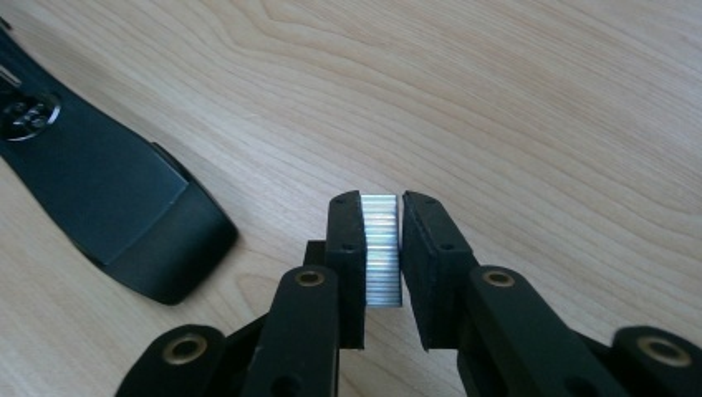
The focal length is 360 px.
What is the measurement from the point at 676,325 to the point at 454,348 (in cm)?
11.5

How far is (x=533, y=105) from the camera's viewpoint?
0.566 ft

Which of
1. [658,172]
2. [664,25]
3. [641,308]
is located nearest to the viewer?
[641,308]

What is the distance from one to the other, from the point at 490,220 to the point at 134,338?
0.150 metres

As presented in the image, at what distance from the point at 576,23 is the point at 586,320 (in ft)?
0.504

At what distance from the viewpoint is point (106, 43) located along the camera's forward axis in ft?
0.647

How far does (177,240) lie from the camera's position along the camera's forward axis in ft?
0.454

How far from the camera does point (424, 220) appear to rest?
86mm

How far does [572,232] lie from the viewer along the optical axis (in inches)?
5.85

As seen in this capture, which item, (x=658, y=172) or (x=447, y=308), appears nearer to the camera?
(x=447, y=308)

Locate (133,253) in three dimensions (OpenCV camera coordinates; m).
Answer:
(-0.082, 0.021, 0.136)

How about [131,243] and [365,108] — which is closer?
[131,243]

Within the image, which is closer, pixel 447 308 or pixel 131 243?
pixel 447 308

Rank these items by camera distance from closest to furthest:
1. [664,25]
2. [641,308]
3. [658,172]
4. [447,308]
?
1. [447,308]
2. [641,308]
3. [658,172]
4. [664,25]

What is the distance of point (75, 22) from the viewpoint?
0.669ft

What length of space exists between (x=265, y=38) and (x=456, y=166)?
0.122 m

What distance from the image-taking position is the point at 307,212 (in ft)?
0.511

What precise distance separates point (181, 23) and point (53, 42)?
0.071 m

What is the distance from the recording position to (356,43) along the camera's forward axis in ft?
0.625

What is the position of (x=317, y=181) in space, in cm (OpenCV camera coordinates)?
(-1.5, -0.8, 16.1)

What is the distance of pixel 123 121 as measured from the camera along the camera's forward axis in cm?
17.7

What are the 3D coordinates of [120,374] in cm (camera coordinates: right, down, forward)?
(-8.6, 6.6, 13.4)

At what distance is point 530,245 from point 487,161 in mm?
41
